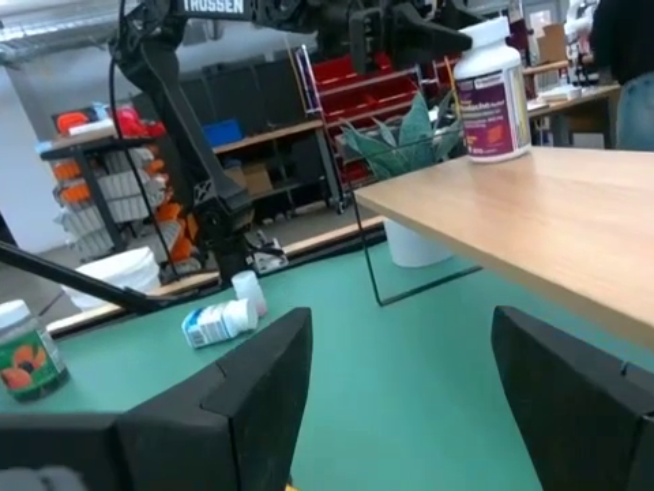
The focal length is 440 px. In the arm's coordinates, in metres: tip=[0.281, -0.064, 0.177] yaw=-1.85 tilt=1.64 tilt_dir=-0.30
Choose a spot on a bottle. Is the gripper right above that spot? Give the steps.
Bottle: at (488, 72)
Spot straight below the gripper: (440, 478)
Error right in the picture ≈ 0.126 m
Error up in the picture ≈ 0.333 m
Picture right, in the arm's axes = (cos(yaw), sin(yaw)) = (cos(-1.85), sin(-1.85)) = (-0.276, -0.961)
Picture up, in the arm's axes = (-sin(yaw), cos(yaw)) = (0.961, -0.276)
Move = error right × picture right + error up × picture up = 0.126 × (-0.276, -0.961) + 0.333 × (0.961, -0.276) = (0.285, -0.213) m
Goal = tip + move = (0.281, -0.064) + (0.285, -0.213) = (0.566, -0.277) m
Length of the move = √(0.285² + (-0.213)²) = 0.356 m
Lined up (within 0.02 m)? 0.356 ≥ 0.02, so no
